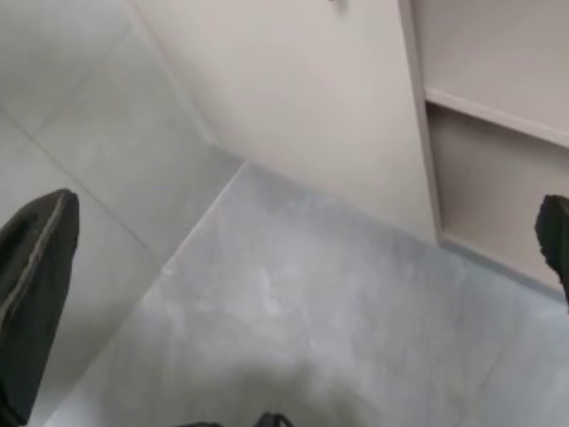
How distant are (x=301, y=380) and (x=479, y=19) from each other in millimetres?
584

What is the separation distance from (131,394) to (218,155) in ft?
1.467

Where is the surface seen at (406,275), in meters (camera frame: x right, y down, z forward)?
(0.195, 0.099, 0.970)

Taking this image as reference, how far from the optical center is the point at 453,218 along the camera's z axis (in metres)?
0.857

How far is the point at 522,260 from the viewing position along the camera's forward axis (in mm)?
793

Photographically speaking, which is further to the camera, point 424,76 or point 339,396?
point 339,396

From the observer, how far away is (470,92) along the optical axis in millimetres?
579

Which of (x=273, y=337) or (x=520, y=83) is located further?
(x=273, y=337)

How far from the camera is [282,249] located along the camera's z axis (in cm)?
105.4

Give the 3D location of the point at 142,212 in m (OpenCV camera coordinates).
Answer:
(-0.240, -0.002, 1.014)

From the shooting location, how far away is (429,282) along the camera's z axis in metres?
0.954

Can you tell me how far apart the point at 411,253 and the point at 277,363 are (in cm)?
28.2

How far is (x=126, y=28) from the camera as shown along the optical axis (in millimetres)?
849

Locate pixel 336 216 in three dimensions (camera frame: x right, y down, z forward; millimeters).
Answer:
(90, 4, 1058)

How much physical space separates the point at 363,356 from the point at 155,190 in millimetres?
437

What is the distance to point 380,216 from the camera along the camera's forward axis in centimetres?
87.5

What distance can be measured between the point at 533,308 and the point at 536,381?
0.110 metres

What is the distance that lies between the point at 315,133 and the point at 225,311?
0.395m

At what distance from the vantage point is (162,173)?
101.2 cm

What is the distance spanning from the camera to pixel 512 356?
865 mm

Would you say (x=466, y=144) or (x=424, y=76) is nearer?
(x=424, y=76)
